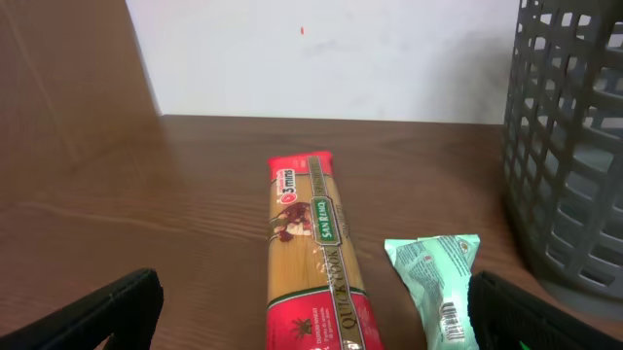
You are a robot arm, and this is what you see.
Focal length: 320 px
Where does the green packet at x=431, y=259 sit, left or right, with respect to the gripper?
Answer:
right
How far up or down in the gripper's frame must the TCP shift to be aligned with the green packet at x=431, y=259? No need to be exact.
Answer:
down by 10 centimetres
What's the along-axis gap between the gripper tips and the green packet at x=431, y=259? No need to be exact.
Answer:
approximately 13 centimetres
